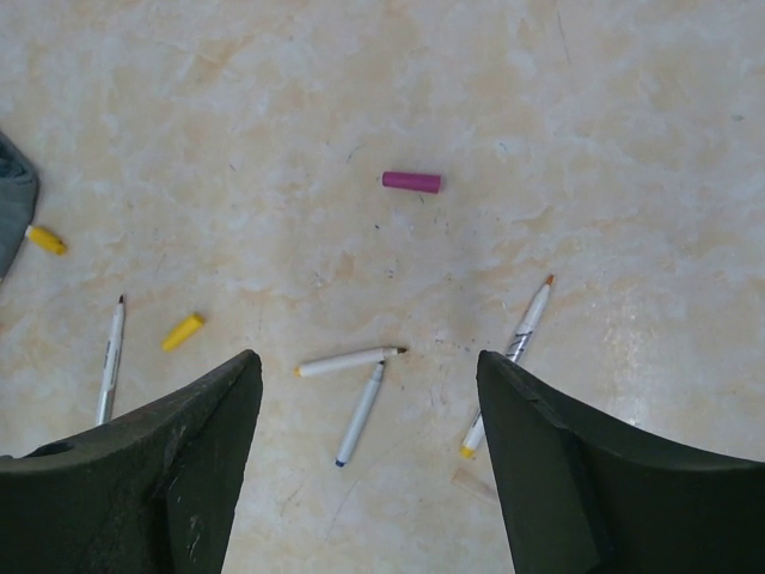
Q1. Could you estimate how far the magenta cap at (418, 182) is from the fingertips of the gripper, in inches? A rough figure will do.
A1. around 8 inches

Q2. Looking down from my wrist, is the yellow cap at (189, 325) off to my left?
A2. yep

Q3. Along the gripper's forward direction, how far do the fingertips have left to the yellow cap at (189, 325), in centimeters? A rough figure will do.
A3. around 14 centimeters

